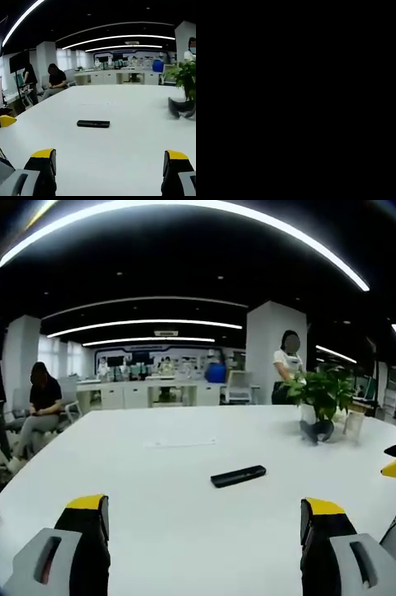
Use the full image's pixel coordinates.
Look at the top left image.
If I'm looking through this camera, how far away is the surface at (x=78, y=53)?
Roughly 474.5 centimetres from the viewpoint.
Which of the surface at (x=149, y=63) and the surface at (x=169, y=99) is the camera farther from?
Looks like the surface at (x=149, y=63).
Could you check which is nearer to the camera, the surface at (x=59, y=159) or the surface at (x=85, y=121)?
The surface at (x=59, y=159), by the look of it.
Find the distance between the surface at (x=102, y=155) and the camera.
It's roughly 26.9 centimetres from the lens.
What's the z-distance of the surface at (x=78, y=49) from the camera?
It's roughly 474.5 centimetres from the lens.
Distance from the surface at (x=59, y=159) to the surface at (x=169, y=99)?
The distance is about 54.6 centimetres.
